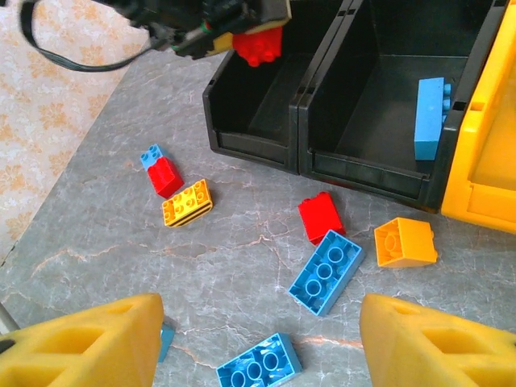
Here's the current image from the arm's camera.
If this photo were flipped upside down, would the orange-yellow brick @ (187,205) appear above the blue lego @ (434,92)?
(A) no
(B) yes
B
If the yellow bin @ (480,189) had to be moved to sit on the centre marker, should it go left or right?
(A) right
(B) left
B
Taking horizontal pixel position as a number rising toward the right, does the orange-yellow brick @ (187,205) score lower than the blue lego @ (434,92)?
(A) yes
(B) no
A
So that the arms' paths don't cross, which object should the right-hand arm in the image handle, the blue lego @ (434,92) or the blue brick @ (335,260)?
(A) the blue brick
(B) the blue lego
B
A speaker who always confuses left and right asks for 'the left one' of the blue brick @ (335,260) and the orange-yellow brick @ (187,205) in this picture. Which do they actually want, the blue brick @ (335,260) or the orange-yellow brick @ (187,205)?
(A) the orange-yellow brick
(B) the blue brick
B
